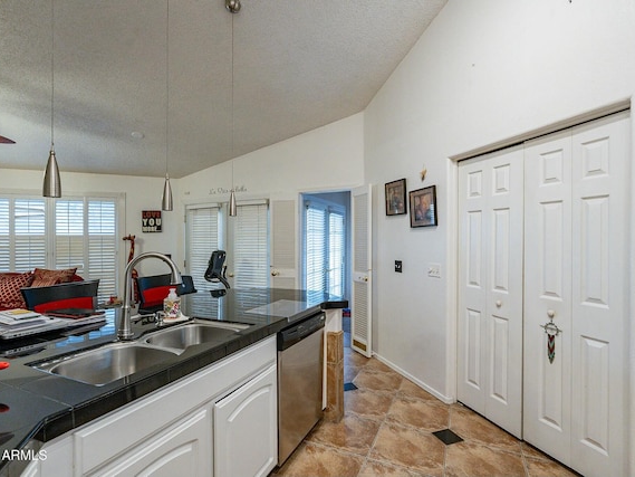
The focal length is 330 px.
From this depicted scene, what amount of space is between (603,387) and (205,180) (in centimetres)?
550

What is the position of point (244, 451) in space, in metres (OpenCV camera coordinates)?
(-0.33, 0.98, 1.53)

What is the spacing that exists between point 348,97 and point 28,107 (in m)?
3.37

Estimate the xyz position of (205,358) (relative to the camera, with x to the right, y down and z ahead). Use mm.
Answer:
(-431, 462, 1294)

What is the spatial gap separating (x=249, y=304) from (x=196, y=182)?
4120 millimetres

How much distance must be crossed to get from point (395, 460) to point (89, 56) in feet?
12.1

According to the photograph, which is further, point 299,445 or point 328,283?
point 328,283

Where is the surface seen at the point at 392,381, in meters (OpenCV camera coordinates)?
(0.71, 1.35, 3.13)

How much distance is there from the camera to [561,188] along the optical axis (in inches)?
75.5

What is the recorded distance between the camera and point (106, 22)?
7.79 ft

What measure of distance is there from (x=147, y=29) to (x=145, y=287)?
1905 millimetres

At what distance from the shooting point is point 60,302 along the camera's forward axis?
2.12m

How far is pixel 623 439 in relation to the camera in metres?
1.63

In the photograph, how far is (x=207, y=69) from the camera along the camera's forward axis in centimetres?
303

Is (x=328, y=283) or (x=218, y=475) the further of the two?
(x=328, y=283)

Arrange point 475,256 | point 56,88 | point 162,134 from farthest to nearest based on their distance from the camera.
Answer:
point 162,134 > point 56,88 > point 475,256

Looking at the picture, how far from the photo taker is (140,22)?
240 centimetres

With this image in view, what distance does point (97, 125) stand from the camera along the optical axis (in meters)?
3.94

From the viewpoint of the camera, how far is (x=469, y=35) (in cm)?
249

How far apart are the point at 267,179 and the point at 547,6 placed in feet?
12.1

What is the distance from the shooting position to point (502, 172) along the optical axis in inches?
90.2

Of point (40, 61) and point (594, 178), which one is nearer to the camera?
point (594, 178)

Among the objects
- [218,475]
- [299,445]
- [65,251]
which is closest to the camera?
[218,475]
